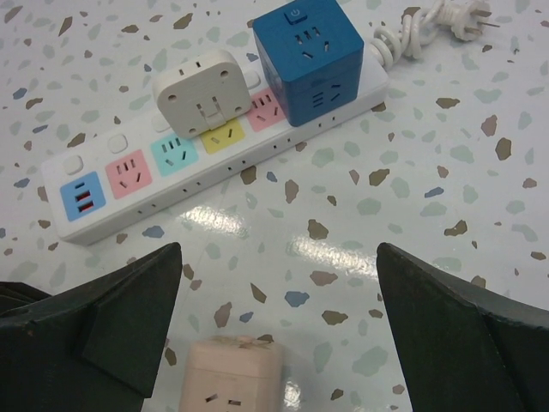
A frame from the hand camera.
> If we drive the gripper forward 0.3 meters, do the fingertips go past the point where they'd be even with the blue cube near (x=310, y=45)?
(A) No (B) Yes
B
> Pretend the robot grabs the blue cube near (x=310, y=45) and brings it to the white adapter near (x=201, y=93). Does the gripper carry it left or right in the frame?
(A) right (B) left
B
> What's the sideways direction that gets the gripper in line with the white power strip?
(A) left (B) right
A
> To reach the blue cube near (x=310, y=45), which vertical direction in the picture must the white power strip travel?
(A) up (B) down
A
